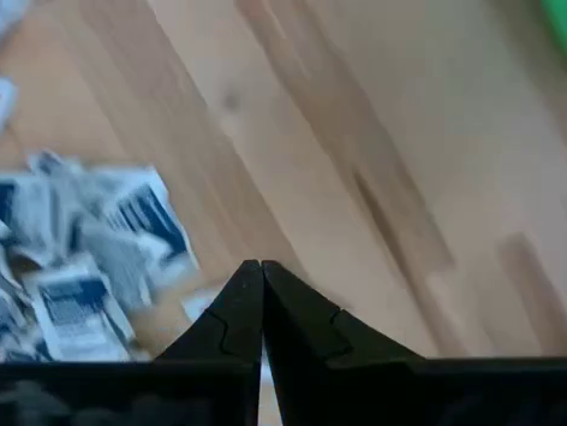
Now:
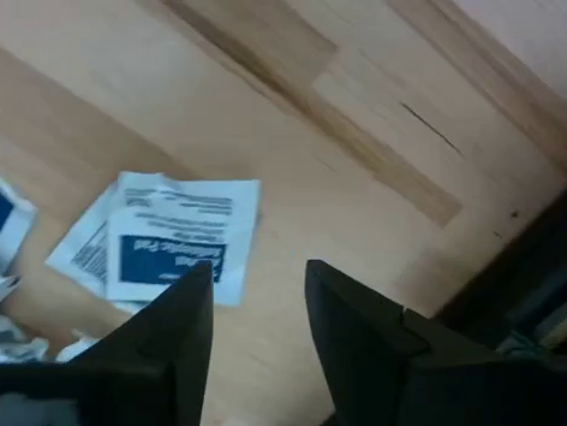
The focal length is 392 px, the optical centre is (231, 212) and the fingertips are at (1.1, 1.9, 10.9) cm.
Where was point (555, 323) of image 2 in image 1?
out of view
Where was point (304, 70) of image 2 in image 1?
[423, 263]
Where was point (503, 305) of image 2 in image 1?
out of view
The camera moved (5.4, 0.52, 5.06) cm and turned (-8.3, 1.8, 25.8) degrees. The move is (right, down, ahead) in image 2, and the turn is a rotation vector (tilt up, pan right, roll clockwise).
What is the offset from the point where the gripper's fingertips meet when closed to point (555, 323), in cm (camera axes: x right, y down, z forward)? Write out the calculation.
Same point in image 1: out of view, so can't triangulate
Depth ≈ 14.3 cm
Right of the camera ≈ 12.0 cm
Down from the camera ≈ 4.1 cm
Offset = (right, down, depth) - fingertips = (12.0, 4.1, 14.3) - (1.1, 1.9, 10.9) = (10.9, 2.2, 3.4) cm
Between the fingers? no
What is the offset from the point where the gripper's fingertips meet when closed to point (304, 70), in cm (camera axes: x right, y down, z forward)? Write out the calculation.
Same point in image 1: (423, 263)
Lens distortion: small
Without the rotation = (423, 263) rotated by (8.3, -1.8, -25.8) degrees = (400, 122)
Parallax in x = 400 - 304 = 96 px
Pixels from centre = 400 - 231 = 169 px
Depth = (focal length · move right - pixels from centre · move ahead) / parallax = (392 · 5.4 - 169 · 5.06) / 96 = (2116.8 - 855.14) / 96 = 1261.66 / 96 = 13.1 cm
Right of the camera = (x - centre x) · depth / focal length = (304 - 231) · 13.1 / 392 = 2.4 cm
Down from the camera = (y - centre y) · depth / focal length = (70 - 212) · 13.1 / 392 = -4.7 cm
Offset = (right, down, depth) - fingertips = (2.4, -4.7, 13.1) - (1.1, 1.9, 10.9) = (1.3, -6.6, 2.2) cm
Between the fingers? no
